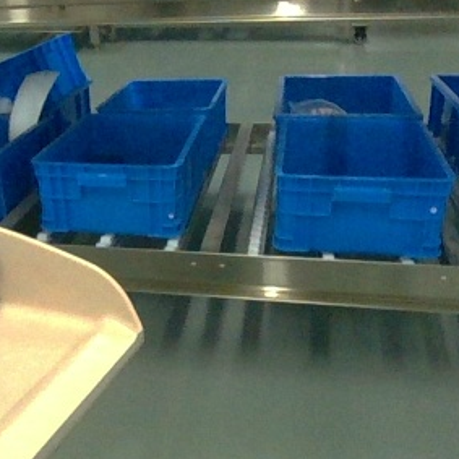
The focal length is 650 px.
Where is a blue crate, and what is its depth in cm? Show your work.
Location: (383, 193)
Opposite edges: (278, 181), (451, 189)
Size in the image = sqrt((451 - 278)^2 + (189 - 181)^2) = 173 px
Real size: about 30.6 cm
Depth = focal length * real size / size in the image = 650 * 30.6 / 173 = 115.0 cm
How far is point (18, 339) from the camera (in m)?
0.339
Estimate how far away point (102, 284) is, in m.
0.337
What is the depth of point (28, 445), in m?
0.275
